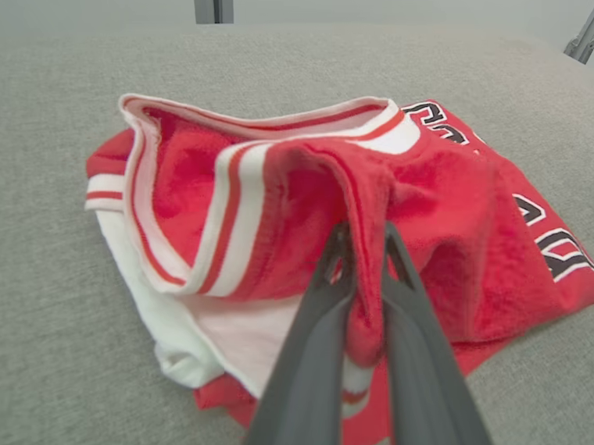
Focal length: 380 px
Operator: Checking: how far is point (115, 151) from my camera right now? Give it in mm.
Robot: ~186 millimeters
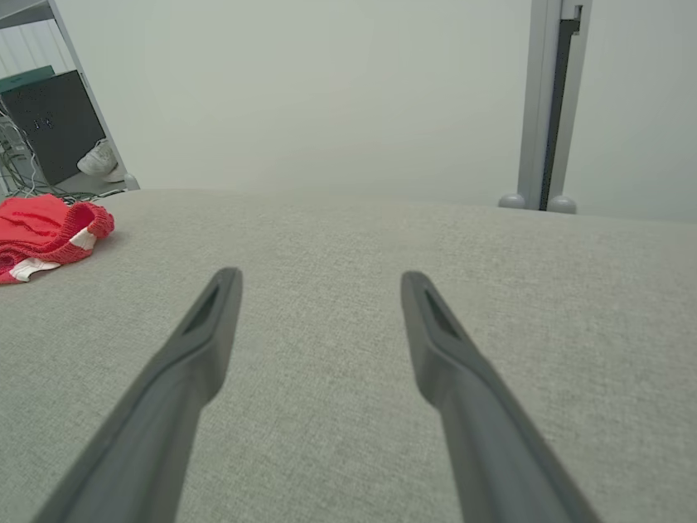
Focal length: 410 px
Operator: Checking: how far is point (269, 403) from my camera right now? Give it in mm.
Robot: ~220 millimeters
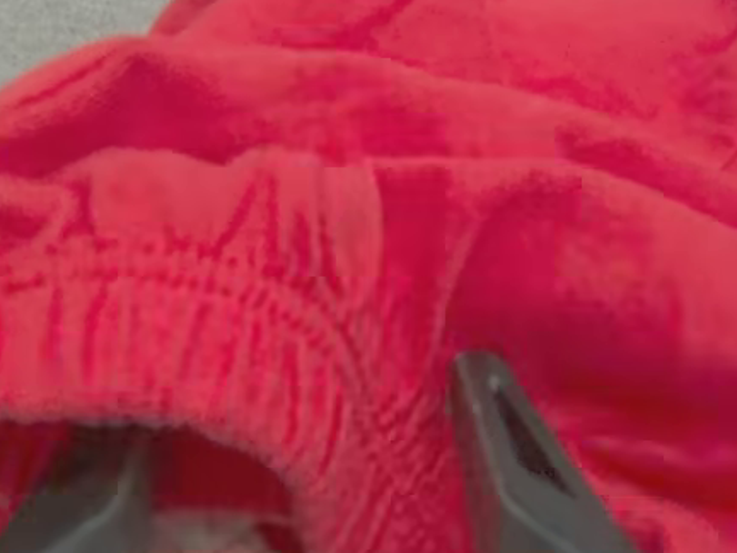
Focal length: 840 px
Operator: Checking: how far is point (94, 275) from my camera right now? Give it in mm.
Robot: ~85 millimeters
